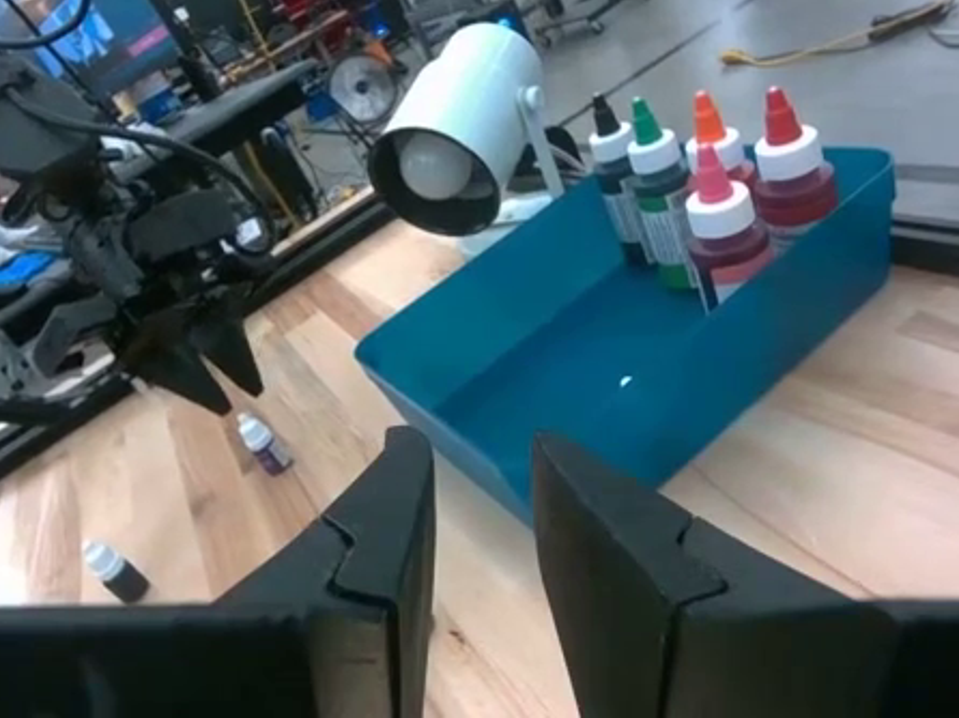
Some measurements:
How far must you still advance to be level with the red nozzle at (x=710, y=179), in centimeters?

Approximately 21.9 cm.

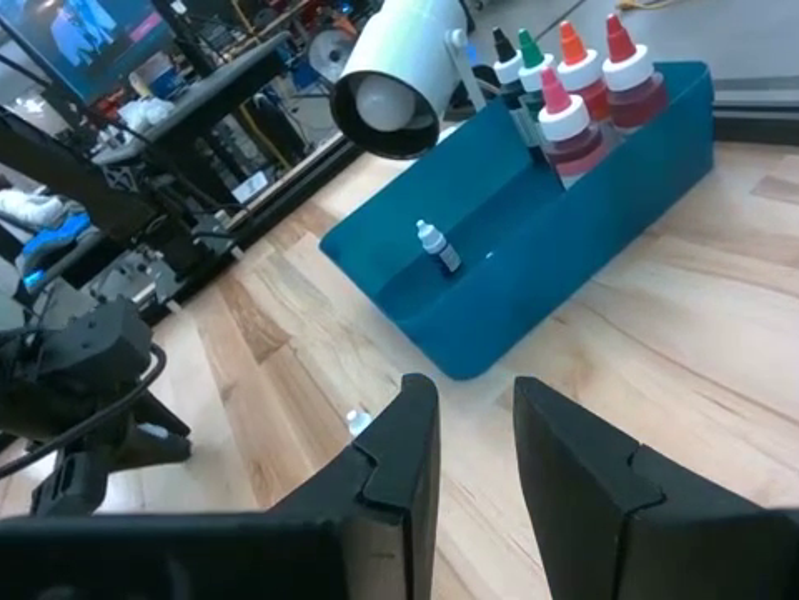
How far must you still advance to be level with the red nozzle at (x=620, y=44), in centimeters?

Approximately 25.2 cm.

